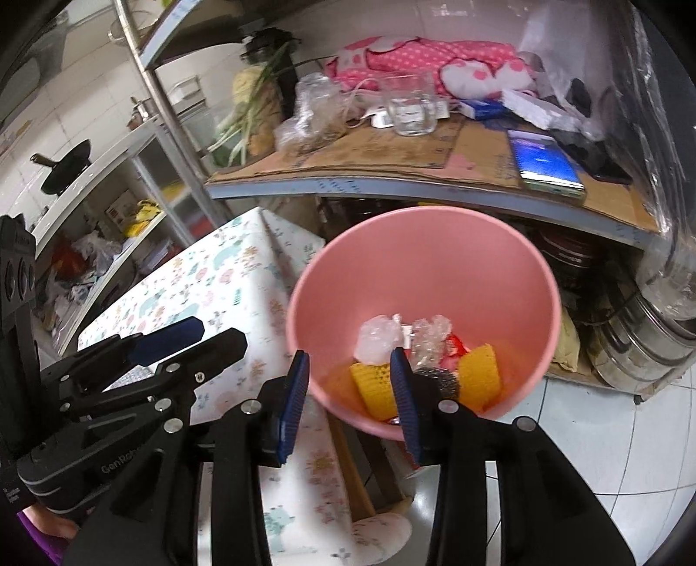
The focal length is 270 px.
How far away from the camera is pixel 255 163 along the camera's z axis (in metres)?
0.47

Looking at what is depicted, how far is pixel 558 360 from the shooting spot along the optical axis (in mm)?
402

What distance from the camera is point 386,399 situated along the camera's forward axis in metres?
0.27

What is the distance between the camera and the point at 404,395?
9.1 centimetres

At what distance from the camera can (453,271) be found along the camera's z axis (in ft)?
0.95

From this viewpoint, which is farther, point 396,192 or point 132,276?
point 132,276

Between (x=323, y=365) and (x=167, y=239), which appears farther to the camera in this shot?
(x=167, y=239)

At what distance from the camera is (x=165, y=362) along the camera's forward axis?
0.10m

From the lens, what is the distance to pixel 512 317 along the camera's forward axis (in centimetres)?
24.1

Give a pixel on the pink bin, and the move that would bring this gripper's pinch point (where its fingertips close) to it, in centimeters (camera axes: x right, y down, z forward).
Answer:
(435, 270), offset (10.0, -5.6, 17.5)

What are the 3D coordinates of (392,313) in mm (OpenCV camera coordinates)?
(58, 35, 354)

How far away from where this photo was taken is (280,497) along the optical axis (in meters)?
0.13

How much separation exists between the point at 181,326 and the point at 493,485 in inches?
25.68

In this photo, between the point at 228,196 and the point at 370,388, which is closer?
the point at 370,388

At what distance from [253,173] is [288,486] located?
0.47m

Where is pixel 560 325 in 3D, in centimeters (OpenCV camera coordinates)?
(14.6, 2.7, 14.2)

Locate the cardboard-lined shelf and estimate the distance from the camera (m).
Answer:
[389,170], 0.297 m

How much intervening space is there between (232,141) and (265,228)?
25.0 centimetres

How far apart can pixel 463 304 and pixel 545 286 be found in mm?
147
